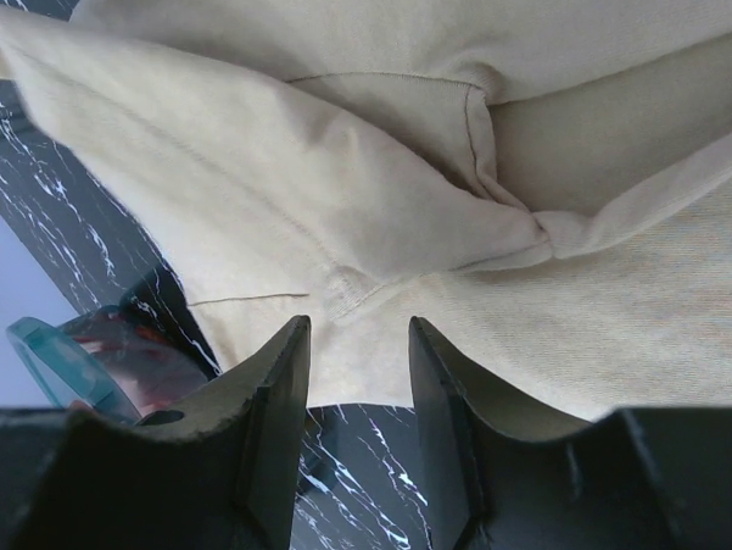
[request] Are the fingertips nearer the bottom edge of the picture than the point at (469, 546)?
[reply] No
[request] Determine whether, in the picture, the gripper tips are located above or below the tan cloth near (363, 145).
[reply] Below
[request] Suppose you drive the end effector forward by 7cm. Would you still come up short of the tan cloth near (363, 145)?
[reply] No
